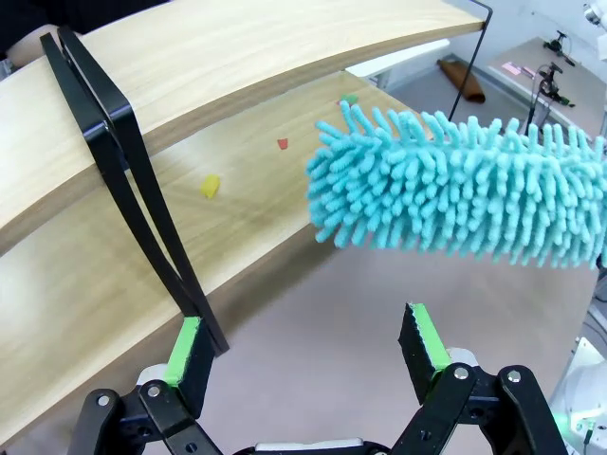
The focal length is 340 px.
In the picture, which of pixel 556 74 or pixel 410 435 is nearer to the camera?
pixel 410 435

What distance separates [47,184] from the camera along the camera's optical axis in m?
0.13

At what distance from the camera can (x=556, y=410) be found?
1.613 ft

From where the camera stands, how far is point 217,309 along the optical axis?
45.4 centimetres

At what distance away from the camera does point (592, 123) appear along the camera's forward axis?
3.399 feet

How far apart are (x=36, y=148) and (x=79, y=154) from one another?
0.04 m

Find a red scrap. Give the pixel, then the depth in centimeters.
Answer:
[281, 142], 41.2 centimeters

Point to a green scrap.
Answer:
(348, 99)

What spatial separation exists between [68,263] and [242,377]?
249mm

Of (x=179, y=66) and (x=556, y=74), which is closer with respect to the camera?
(x=179, y=66)

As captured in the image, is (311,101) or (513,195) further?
(311,101)

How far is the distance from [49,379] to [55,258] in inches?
5.26

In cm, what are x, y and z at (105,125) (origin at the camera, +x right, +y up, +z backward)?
(-8.8, 4.8, -13.0)

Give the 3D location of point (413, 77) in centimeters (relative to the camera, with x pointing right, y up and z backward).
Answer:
(89.0, 125.9, -249.9)

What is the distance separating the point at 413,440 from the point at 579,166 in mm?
221

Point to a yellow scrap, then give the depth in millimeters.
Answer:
(210, 187), 365 millimeters

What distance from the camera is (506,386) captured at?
0.08 metres

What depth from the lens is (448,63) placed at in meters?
2.64

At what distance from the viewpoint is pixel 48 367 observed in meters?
0.24

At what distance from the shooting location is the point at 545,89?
3.587 ft
